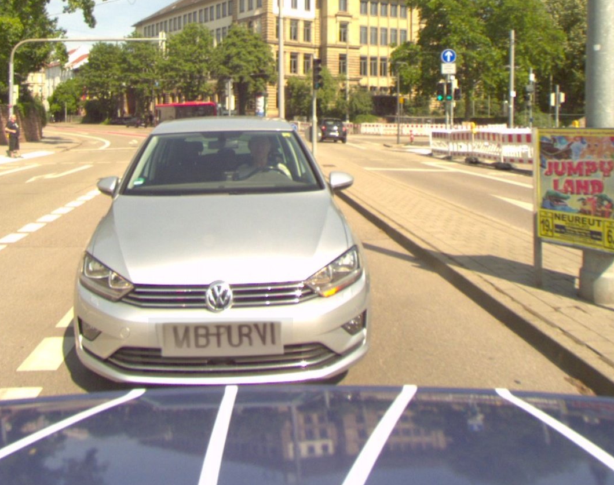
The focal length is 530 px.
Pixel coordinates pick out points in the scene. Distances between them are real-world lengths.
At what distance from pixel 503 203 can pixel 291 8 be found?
63.4m

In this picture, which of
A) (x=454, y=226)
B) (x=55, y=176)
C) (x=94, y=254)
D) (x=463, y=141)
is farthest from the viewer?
(x=463, y=141)

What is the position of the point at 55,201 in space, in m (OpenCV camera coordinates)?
(-5.26, -0.80, 10.45)

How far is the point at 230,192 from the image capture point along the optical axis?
15.6ft

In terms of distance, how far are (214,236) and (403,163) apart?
1708 cm

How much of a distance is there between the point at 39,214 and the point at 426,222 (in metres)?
6.67

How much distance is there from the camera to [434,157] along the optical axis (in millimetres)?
22971

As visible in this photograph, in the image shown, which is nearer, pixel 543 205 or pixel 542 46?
pixel 543 205

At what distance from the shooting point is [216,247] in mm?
3147

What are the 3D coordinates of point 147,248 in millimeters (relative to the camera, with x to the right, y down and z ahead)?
(-966, 37, 3131)

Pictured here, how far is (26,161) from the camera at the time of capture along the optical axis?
20.6 meters

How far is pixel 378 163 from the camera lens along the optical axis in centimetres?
1924

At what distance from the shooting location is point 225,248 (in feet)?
10.2

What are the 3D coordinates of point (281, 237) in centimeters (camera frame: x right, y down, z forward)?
(-17, -4, 324)

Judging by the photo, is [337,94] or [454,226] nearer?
[454,226]

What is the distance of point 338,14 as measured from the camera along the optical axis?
68.8 m

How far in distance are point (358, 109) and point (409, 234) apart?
55.7 metres

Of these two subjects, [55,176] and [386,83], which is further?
[386,83]

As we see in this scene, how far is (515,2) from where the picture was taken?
5211 centimetres

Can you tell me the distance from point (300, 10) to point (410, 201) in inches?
2571

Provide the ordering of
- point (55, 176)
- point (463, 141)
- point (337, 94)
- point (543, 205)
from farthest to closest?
point (337, 94) → point (463, 141) → point (55, 176) → point (543, 205)

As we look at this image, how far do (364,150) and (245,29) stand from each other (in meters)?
49.7

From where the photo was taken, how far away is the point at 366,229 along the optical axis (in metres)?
8.08
